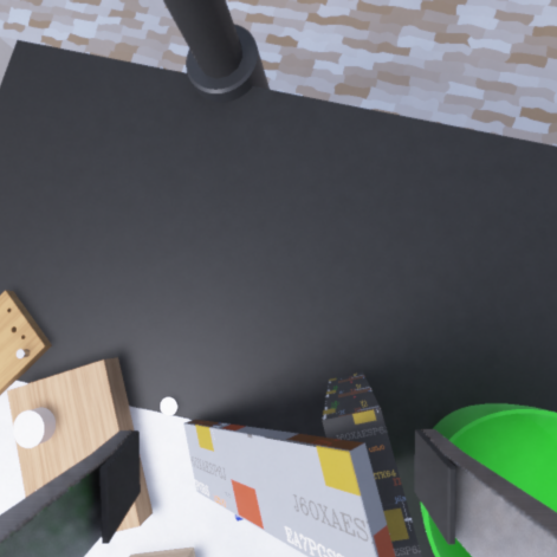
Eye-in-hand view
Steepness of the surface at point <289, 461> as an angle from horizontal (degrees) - 46 deg
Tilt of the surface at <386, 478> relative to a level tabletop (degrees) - 0 deg
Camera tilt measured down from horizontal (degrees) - 78 deg
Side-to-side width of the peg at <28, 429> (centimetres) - 3.9 cm
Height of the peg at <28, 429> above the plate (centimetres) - 1.7 cm
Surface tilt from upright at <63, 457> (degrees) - 90 deg
